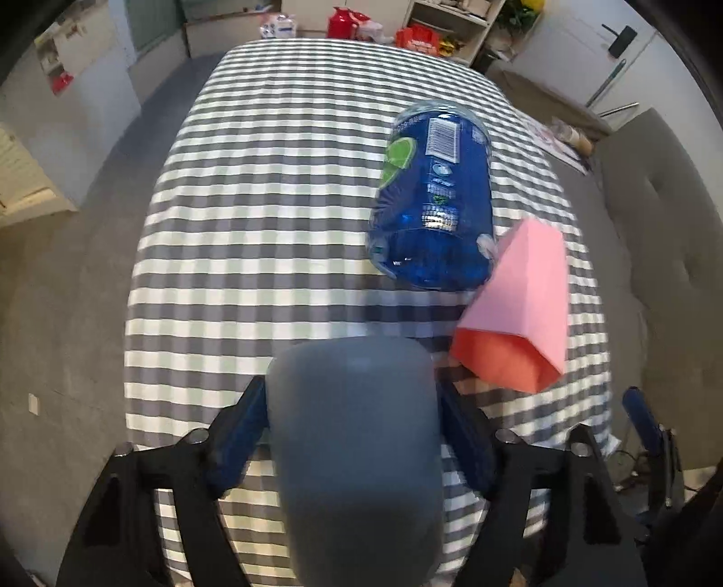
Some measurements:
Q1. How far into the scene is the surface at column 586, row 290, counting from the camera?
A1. approximately 195 millimeters

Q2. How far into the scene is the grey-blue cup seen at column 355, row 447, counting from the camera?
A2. approximately 80 millimeters

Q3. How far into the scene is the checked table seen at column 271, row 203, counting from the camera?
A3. approximately 164 millimeters

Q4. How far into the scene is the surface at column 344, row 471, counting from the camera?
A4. approximately 78 millimeters

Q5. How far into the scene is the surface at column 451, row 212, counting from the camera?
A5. approximately 106 millimeters

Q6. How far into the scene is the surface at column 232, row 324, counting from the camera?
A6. approximately 142 millimeters

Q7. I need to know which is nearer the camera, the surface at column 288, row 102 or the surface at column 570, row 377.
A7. the surface at column 570, row 377

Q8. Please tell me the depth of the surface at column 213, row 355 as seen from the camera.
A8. approximately 136 millimeters

